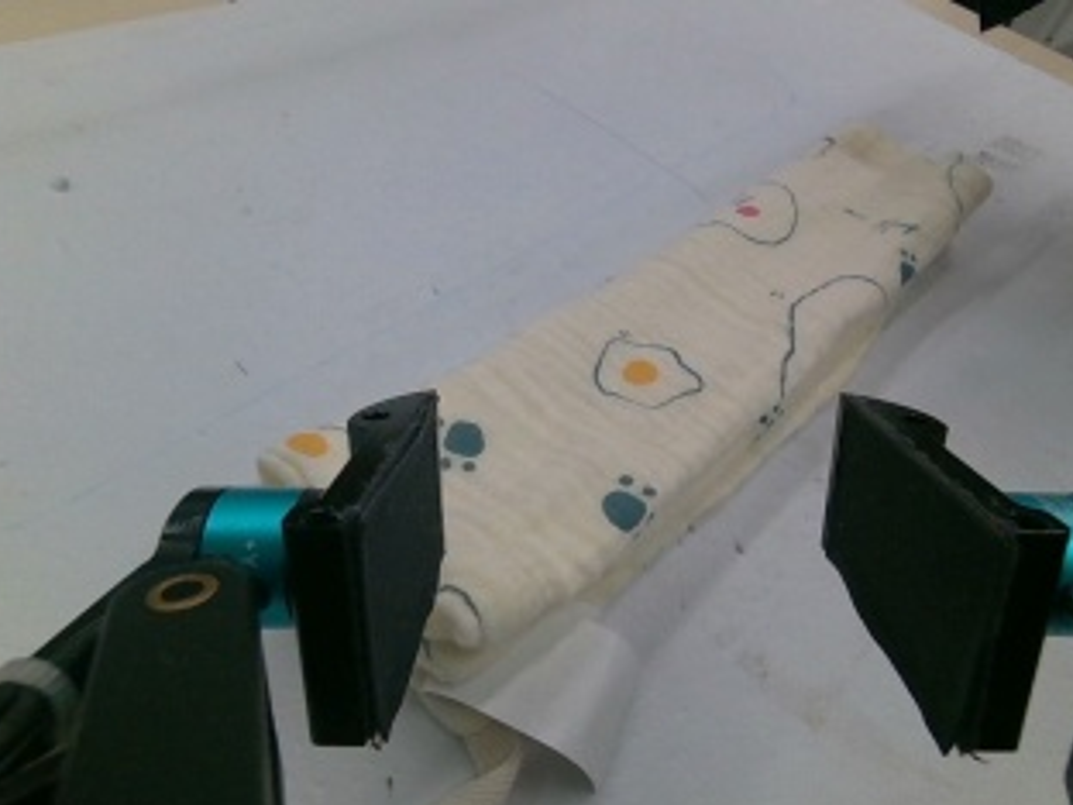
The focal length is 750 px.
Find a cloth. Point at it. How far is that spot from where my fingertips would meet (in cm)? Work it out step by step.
Where the fingertips would meet: at (628, 462), depth ≈ 11.4 cm
Cloth: at (644, 397), depth ≈ 19.6 cm
Ahead = object depth − fingertip depth = 19.6 − 11.4 = 8.2 cm
Right of the fingertips ≈ 1.1 cm
Down from the fingertips ≈ -1.2 cm
Distance = √(ahead² + right² + down²) = √(8.2² + 1.1² + (-1.2)²) = 8.4 cm
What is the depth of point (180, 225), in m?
0.241
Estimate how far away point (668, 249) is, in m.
0.245
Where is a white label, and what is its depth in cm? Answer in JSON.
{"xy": [565, 710], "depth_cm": 15.3}
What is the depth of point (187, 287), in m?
0.225
